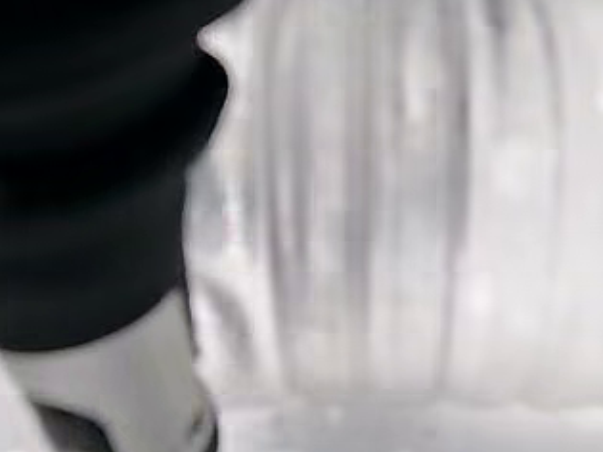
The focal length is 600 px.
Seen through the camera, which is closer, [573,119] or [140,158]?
[140,158]

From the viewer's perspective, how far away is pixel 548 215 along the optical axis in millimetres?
79

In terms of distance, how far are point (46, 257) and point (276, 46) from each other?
0.042 metres

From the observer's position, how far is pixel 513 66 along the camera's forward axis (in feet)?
0.269

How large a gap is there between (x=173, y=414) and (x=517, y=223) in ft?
0.170

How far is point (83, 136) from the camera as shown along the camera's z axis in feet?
0.174

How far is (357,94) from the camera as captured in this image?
0.082 metres

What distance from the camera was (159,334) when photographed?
0.071 metres

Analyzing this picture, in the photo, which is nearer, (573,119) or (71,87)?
(71,87)

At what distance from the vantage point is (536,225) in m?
0.079

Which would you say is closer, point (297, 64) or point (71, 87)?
point (71, 87)

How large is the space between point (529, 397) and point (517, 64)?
0.052 meters

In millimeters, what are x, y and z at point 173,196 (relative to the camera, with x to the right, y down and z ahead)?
(-13, -3, 62)

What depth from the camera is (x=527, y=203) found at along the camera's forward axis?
79 millimetres

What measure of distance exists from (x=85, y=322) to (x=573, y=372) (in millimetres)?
69

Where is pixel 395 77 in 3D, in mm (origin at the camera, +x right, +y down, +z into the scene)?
(12, -19, 82)

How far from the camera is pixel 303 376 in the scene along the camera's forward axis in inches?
3.57

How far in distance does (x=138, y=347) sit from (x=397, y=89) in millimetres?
47

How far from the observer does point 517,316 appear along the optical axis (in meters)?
0.083

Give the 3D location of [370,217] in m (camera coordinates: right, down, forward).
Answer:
(0.009, -0.001, 0.081)
